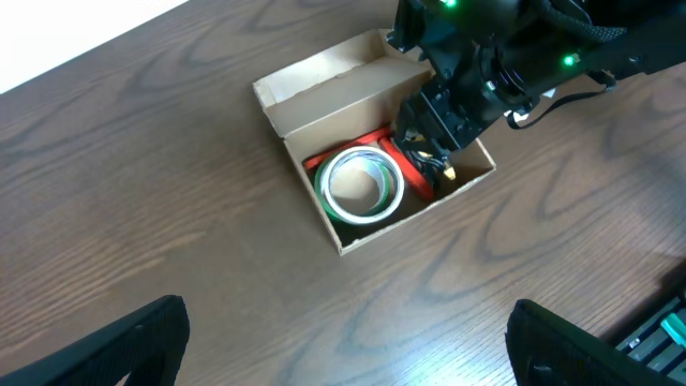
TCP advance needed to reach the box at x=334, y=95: 37.0 cm
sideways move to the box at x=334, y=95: Left 1.3 cm
